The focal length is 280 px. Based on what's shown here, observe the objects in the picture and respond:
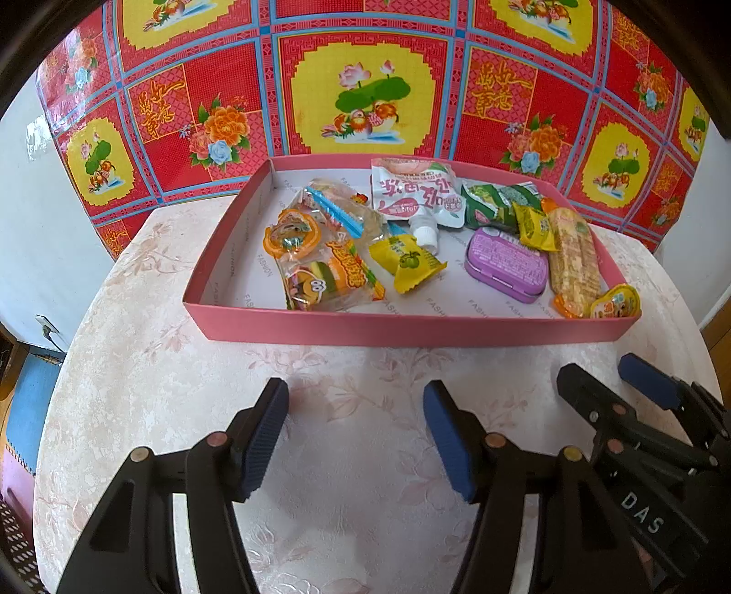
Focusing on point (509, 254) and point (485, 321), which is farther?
point (509, 254)

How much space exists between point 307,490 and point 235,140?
26.0 centimetres

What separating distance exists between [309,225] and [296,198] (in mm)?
40

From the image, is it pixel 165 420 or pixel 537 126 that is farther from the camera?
pixel 537 126

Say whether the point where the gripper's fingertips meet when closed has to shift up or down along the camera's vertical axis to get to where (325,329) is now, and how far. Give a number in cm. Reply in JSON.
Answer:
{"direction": "up", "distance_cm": 2.7}

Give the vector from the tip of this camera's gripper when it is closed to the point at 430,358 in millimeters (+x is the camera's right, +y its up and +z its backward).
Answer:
(39, 11, -5)

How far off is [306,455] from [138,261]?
204mm

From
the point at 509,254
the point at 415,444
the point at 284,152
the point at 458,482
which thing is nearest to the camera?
the point at 458,482

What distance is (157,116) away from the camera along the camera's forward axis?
159mm

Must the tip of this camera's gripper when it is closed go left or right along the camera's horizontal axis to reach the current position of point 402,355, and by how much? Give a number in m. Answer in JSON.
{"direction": "right", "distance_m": 0.025}

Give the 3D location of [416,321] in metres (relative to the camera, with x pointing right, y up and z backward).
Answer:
(0.026, -0.004, -0.115)

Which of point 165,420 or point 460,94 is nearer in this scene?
point 165,420

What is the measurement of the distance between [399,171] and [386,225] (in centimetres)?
5.3

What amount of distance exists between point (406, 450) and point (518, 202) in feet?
0.660

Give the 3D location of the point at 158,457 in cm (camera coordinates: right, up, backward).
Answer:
(-6.2, -4.6, -6.3)

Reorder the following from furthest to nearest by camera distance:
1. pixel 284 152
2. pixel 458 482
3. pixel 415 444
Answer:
1. pixel 284 152
2. pixel 415 444
3. pixel 458 482

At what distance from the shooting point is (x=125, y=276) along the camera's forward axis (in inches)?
6.70

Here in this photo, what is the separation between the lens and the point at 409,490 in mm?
98

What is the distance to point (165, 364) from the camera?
0.131 metres

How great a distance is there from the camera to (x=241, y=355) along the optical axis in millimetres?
136

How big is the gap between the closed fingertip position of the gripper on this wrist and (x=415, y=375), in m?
0.031

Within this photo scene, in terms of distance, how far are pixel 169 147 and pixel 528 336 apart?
321mm

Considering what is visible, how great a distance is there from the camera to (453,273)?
0.170 metres

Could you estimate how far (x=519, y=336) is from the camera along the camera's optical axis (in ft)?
0.411

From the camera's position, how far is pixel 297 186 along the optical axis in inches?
9.24

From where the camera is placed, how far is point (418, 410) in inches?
4.72

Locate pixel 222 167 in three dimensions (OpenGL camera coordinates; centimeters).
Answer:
(-12.4, 13.6, -21.8)
